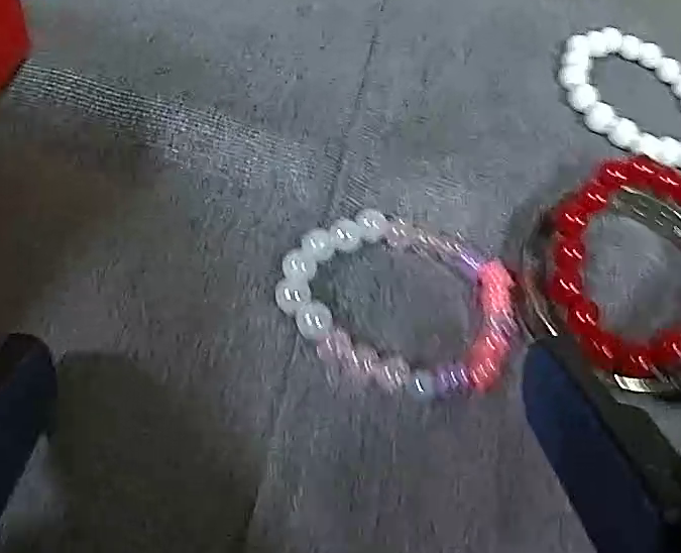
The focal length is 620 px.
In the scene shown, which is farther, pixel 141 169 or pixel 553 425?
pixel 141 169

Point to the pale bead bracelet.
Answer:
(390, 307)

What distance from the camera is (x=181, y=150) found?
15.1 cm

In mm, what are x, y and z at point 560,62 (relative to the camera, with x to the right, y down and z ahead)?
(79, -72, 199)

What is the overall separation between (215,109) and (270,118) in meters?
0.01

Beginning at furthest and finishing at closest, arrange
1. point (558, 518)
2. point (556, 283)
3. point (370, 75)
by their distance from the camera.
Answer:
point (370, 75) → point (556, 283) → point (558, 518)

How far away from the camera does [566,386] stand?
0.331 ft

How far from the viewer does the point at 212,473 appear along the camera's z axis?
117mm

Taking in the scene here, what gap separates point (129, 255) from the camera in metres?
0.14

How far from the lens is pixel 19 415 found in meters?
0.09

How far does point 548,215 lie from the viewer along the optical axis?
0.531 ft

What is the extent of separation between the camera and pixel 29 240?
12.9 cm

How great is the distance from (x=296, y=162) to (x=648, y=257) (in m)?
0.10

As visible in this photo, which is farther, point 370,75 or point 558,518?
point 370,75

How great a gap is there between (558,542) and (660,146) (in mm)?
126

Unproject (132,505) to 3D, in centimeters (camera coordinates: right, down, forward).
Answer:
(-3.9, 4.6, 11.0)

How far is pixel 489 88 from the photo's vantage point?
0.18 meters
